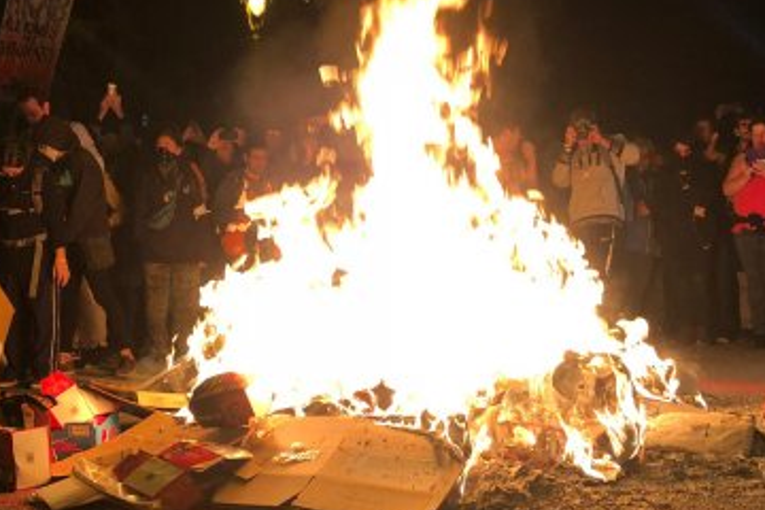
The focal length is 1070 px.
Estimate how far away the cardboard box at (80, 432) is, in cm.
602.5
